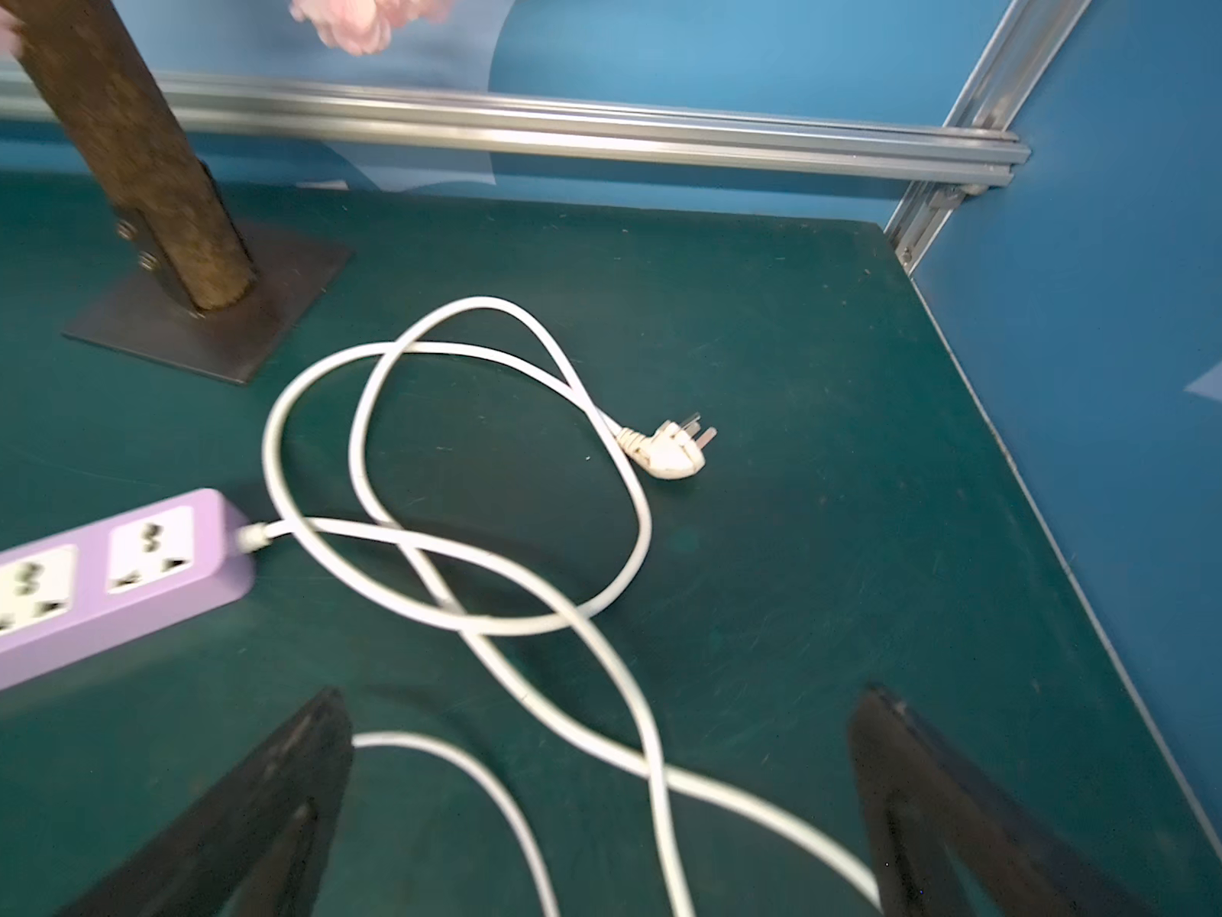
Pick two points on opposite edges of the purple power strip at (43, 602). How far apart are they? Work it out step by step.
Physical size ~ 5.8 cm
Endpoints: (24, 545), (64, 665)
Size in pixels = sqrt((64 - 24)**2 + (665 - 545)**2) = 126 px
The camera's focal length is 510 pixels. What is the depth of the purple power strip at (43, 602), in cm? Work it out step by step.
Distance = focal length * physical size / size in pixels = 510 * 5.8 / 126 = 23.5 cm
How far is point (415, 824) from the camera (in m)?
0.227
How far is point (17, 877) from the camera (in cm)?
20.9
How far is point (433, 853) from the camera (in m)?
0.223
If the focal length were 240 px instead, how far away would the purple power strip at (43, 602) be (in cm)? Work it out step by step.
Distance = focal length * physical size / size in pixels = 240 * 5.8 / 126 = 11.0 cm
